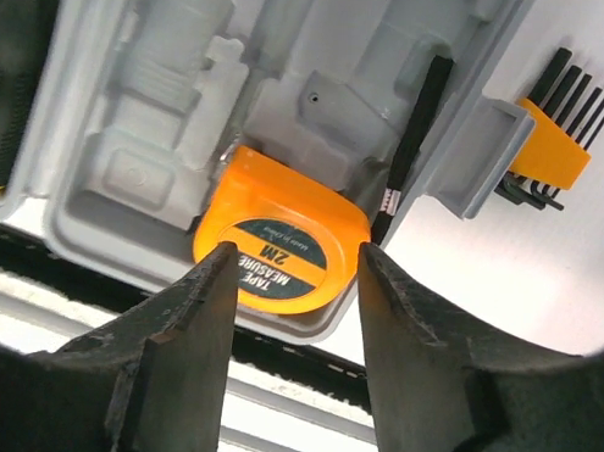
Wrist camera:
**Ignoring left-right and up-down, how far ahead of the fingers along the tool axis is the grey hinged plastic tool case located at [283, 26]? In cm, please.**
6.7 centimetres

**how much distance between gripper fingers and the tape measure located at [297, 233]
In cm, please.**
1.7 centimetres

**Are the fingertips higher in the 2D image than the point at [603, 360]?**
yes

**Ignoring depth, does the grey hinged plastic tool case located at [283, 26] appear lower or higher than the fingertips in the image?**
higher

